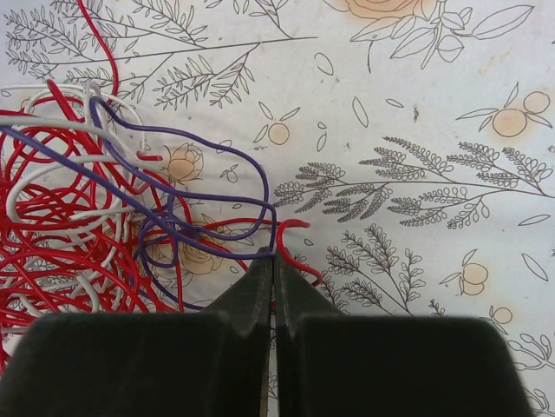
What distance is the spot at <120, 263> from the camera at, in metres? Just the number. 0.141
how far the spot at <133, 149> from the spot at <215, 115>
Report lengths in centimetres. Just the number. 4.5
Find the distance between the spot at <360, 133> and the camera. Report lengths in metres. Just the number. 0.139
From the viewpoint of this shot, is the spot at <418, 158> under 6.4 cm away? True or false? False.
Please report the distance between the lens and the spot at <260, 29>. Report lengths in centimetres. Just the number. 14.3
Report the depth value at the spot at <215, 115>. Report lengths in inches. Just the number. 6.0
